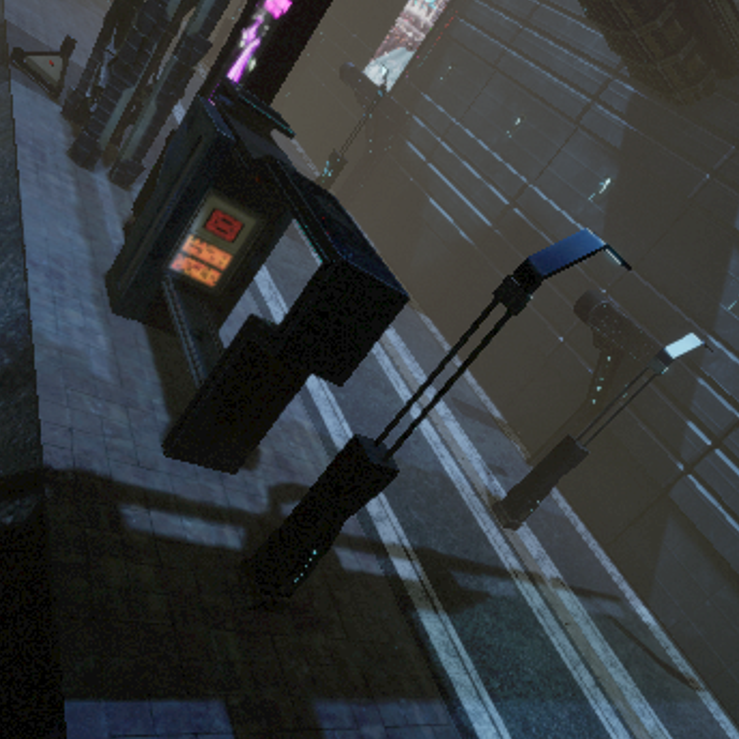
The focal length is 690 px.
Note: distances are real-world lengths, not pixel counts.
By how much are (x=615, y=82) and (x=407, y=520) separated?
18.1 metres

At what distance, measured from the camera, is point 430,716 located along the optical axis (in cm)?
837

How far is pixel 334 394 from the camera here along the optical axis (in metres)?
14.9

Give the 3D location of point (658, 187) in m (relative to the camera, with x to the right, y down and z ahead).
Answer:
(8.76, -5.29, 21.08)

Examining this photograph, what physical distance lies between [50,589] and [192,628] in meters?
1.47

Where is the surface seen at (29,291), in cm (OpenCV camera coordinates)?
(-500, -105, 1081)

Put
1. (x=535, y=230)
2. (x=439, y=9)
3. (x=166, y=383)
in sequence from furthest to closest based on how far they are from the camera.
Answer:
(x=439, y=9) > (x=535, y=230) > (x=166, y=383)

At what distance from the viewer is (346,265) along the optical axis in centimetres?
790

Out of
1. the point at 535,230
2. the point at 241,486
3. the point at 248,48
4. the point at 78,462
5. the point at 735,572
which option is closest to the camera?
the point at 78,462

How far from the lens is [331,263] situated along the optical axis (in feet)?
26.3

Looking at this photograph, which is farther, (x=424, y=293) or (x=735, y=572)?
(x=424, y=293)

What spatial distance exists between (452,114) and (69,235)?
21098 mm

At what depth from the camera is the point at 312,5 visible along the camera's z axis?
1218 cm

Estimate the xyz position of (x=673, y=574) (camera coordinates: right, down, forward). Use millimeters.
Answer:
(7780, 5277, 16486)

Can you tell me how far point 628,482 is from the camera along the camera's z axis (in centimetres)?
1832

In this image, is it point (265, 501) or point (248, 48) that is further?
point (248, 48)

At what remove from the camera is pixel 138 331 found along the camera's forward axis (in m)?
11.9

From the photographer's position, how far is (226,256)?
39.8ft

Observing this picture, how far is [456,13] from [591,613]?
26989 millimetres

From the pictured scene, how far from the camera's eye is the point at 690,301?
62.1 feet

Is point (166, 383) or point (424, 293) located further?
point (424, 293)

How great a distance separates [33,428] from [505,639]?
25.8 ft

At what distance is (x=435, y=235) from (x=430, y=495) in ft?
54.0
